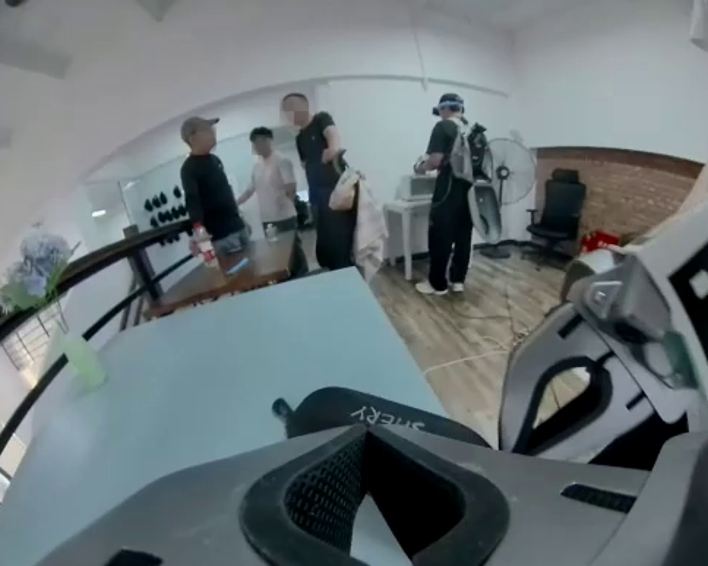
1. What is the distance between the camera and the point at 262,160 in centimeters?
186.7
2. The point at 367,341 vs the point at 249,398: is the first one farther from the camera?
yes
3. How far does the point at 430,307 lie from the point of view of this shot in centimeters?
168.2
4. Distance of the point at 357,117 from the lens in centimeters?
209.4
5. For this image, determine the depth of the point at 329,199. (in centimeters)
108.2
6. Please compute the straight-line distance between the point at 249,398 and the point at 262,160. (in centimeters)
219.2
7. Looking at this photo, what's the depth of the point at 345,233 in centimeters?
106.5
